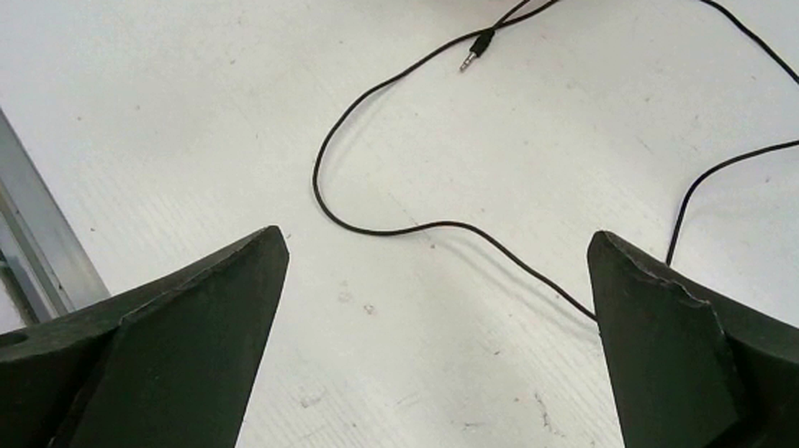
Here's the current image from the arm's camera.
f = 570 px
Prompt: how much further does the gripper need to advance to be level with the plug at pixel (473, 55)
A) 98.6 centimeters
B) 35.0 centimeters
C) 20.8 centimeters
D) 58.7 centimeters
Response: C

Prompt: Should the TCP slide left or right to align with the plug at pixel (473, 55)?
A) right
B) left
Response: A

